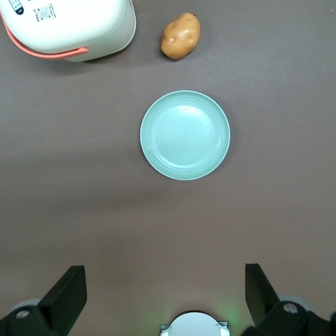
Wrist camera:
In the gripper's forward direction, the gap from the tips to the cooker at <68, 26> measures 28.2 cm.
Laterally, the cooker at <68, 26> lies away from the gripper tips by 16.8 cm left.
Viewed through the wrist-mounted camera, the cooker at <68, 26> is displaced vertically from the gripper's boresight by 23.5 cm up.
